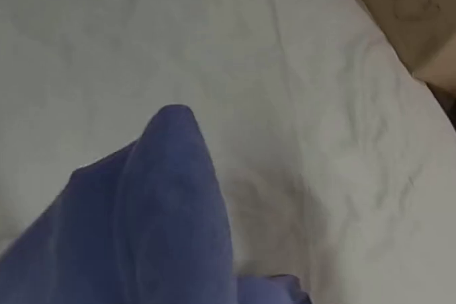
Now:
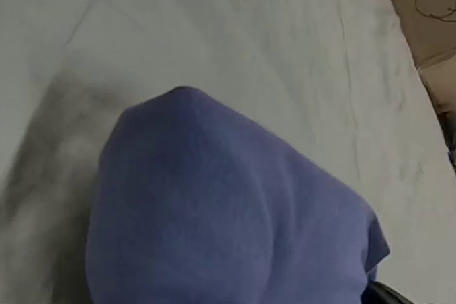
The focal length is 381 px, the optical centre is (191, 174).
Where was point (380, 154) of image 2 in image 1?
[343, 199]
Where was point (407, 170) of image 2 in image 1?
[388, 195]
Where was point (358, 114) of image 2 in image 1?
[310, 177]
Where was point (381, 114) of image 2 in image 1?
[344, 161]
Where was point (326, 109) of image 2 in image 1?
[267, 193]
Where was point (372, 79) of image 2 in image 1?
[332, 132]
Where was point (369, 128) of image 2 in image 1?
[326, 183]
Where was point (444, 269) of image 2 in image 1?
out of view
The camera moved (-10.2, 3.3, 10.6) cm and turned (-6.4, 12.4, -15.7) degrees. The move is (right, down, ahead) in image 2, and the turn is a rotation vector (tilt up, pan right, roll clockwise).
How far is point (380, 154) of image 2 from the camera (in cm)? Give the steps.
Same point in image 1: (343, 199)
Lens distortion: too large to triangulate
Depth ≈ 32.2 cm
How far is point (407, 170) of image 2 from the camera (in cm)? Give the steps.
Same point in image 1: (388, 195)
Lens distortion: too large to triangulate
Depth ≈ 38.5 cm
